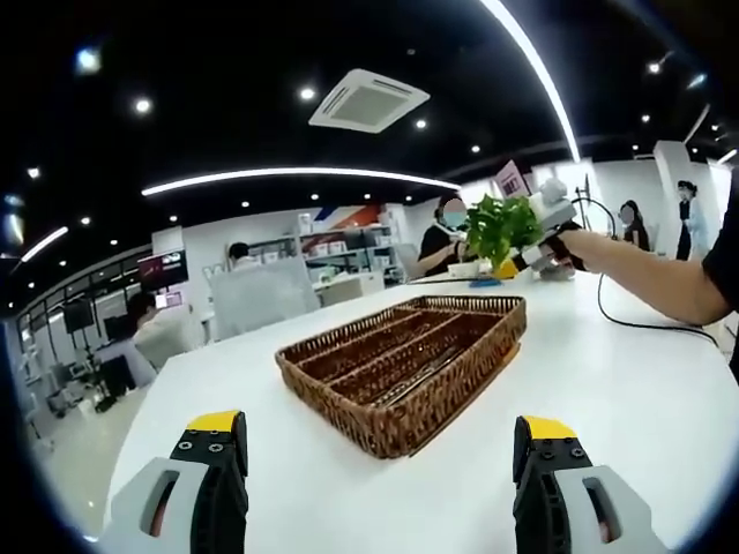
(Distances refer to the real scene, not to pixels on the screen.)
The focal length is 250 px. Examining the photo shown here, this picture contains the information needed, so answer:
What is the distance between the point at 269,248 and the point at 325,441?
5370 millimetres

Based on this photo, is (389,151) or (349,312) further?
(389,151)

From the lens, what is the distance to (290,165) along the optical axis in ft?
10.598

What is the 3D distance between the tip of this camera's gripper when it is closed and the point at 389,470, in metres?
0.082

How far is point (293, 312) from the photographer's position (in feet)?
3.269

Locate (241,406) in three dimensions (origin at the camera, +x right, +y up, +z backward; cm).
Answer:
(-20.1, -15.0, -28.0)

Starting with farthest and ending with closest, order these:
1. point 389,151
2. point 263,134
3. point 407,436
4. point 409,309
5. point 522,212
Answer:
point 389,151
point 263,134
point 522,212
point 409,309
point 407,436

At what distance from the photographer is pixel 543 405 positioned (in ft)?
0.584

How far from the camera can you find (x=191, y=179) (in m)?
2.370

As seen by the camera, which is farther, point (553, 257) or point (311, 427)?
point (553, 257)

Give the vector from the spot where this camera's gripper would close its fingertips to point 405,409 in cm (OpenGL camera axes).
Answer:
(1.9, -3.1, -4.8)

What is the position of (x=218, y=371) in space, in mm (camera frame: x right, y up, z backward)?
(-366, -155, -436)

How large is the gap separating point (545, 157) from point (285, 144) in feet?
15.075

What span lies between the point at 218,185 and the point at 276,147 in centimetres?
150.3

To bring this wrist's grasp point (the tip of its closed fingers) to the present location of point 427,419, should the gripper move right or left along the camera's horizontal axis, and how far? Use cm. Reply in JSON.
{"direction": "right", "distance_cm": 4.0}

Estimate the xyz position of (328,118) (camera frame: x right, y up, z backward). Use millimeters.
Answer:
(-580, 1902, -1981)

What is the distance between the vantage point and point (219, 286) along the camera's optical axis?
869 millimetres

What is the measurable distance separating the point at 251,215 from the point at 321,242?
5.835 feet

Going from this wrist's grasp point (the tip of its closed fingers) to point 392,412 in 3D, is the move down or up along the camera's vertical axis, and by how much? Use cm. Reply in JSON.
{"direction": "down", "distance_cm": 3.0}

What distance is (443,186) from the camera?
5.106m

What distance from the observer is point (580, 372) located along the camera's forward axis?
0.202m

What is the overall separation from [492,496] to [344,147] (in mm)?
3929

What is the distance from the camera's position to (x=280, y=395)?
30.9 cm

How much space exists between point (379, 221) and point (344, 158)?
2.508m

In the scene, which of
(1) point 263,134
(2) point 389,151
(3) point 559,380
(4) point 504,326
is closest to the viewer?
(3) point 559,380

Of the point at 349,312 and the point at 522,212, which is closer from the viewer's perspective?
the point at 522,212

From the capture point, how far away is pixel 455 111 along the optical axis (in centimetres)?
240.7
